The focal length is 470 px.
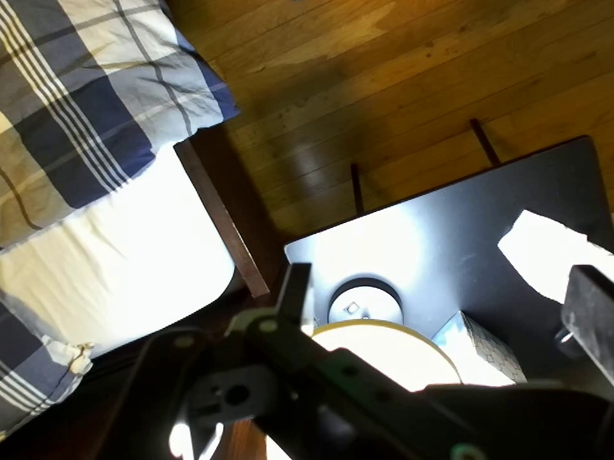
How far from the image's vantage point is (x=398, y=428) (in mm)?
75

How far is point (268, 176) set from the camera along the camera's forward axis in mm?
1415

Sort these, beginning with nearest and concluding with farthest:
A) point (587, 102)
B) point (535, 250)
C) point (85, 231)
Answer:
point (535, 250) < point (85, 231) < point (587, 102)

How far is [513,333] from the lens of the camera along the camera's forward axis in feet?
2.463

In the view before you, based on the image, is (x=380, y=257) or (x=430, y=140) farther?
(x=430, y=140)

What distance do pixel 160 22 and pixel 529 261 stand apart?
28.39 inches

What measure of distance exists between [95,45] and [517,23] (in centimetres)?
97.9

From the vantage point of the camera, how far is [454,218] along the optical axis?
69.0 centimetres

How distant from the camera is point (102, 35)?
0.754m

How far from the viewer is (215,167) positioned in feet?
3.245

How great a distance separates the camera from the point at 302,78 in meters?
1.292

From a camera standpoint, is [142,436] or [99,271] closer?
[142,436]

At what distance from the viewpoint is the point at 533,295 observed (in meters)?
0.722

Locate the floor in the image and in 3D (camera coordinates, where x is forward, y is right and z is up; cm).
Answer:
[415,96], at (126.8, 29.8, 36.8)

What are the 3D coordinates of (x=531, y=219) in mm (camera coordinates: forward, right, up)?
(677, 336, 16)

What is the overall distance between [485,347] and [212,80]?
0.667m

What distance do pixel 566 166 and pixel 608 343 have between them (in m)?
0.604

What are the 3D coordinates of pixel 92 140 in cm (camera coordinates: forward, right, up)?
(75.9, -33.0, 13.9)
